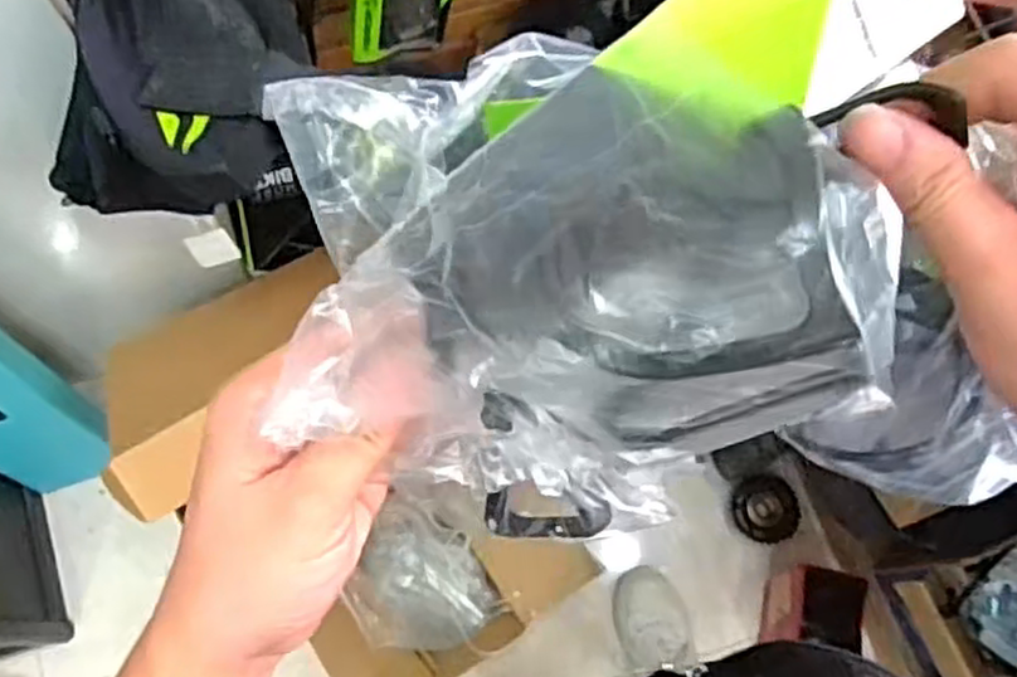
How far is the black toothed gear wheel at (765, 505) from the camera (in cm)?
142.0
